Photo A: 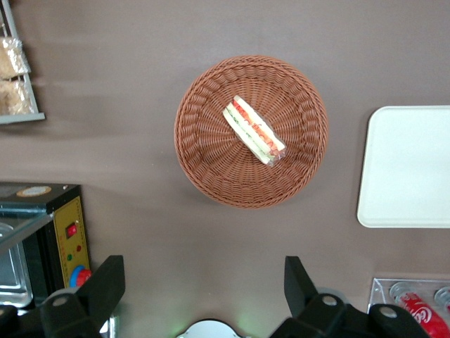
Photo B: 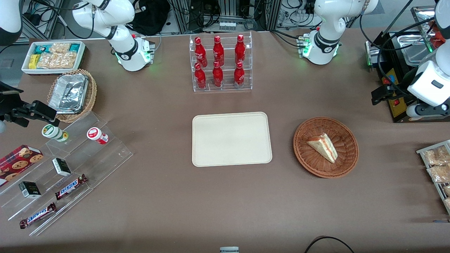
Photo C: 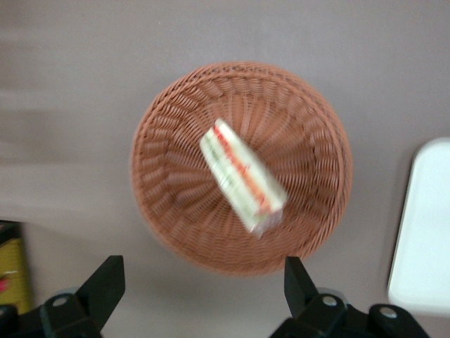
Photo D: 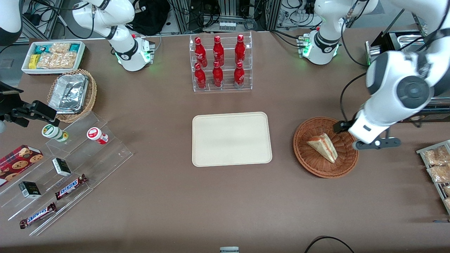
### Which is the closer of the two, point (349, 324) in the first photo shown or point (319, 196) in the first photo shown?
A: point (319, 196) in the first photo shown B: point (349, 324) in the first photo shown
B

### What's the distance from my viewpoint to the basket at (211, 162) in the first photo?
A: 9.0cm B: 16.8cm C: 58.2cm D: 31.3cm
C

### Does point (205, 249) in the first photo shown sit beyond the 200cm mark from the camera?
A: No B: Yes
A

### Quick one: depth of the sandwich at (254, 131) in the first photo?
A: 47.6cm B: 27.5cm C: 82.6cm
A

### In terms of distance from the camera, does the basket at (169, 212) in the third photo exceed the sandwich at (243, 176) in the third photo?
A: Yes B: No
A

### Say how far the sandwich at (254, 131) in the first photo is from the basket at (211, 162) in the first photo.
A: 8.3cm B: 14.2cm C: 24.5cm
B

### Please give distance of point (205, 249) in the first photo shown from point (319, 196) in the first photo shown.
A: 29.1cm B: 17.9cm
A

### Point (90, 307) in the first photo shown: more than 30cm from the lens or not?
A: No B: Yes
A

